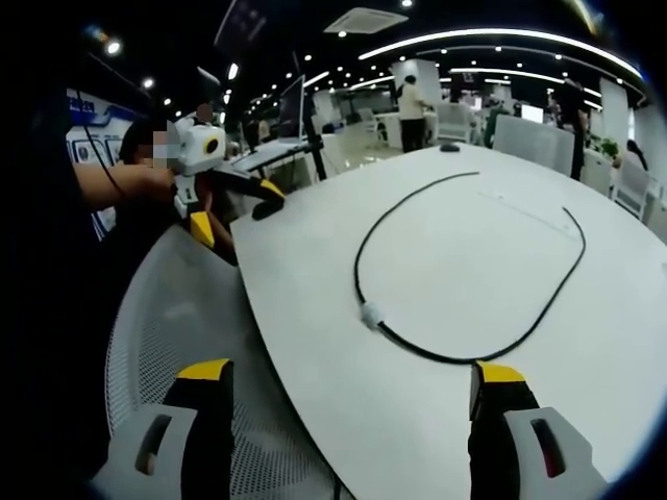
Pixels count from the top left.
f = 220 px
camera-to-point at (386, 144) distance (meters) = 4.2
the point at (286, 80) z-depth (meters) = 4.2
range the point at (386, 144) to the point at (245, 338) (meters) = 4.8
distance between the point at (286, 80) and the point at (329, 160) (meters) = 4.4
measured depth of the point at (336, 89) (meters) = 4.7
